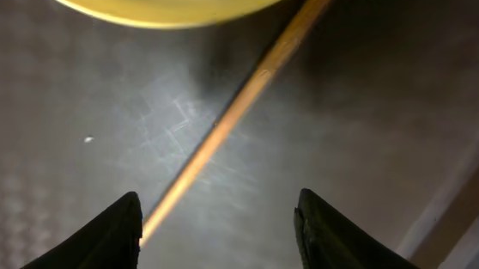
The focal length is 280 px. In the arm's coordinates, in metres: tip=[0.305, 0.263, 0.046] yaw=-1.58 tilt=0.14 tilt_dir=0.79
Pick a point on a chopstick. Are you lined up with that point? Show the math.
Chopstick: at (233, 119)
Going straight down, the gripper lands at: (224, 147)
Gap right in the image ≈ 0.004 m
Gap up in the image ≈ 0.016 m
Image right, in the arm's axes = (cos(yaw), sin(yaw)) = (cos(-1.58), sin(-1.58)) = (-0.009, -1.000)
Image up, in the arm's axes = (-sin(yaw), cos(yaw)) = (1.000, -0.009)
Move = gap right × image right + gap up × image up = 0.004 × (-0.009, -1.000) + 0.016 × (1.000, -0.009) = (0.016, -0.004) m
Target = tip + move = (0.305, 0.263) + (0.016, -0.004) = (0.321, 0.259) m
Length of the move = √(0.016² + (-0.004)²) = 0.016 m
Lined up (within 0.02 m)? 0.016 < 0.02, so yes
